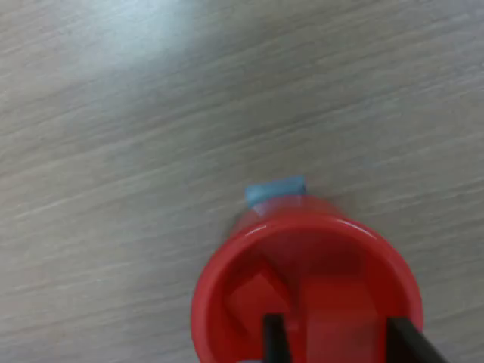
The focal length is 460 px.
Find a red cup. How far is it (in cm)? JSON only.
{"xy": [295, 259], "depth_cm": 25.3}
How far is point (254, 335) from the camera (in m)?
0.238
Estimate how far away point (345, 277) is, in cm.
24.4
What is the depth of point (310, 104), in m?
0.246
